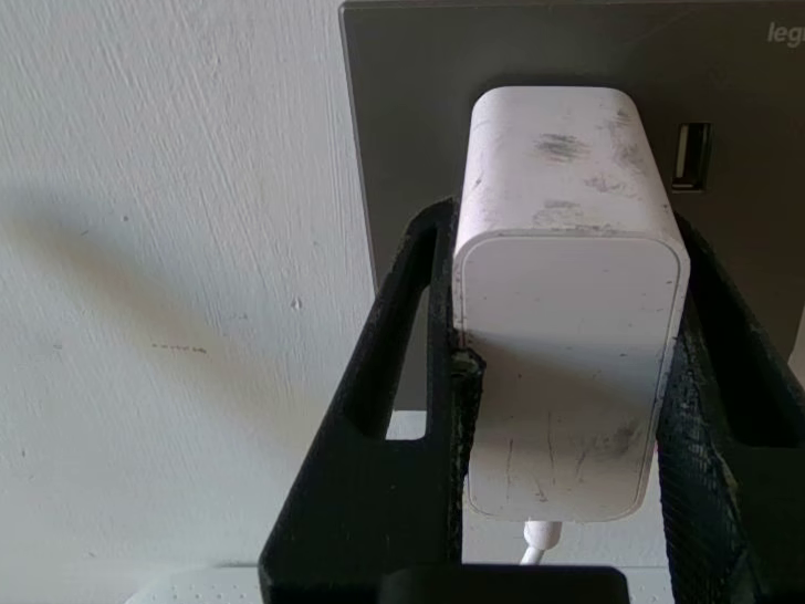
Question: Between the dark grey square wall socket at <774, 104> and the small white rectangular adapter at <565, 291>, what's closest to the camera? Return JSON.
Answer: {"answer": "small white rectangular adapter"}

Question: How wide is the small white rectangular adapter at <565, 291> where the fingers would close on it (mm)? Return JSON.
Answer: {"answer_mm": 27}

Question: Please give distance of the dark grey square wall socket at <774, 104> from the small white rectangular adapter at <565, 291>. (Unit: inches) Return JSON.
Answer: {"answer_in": 2.1}

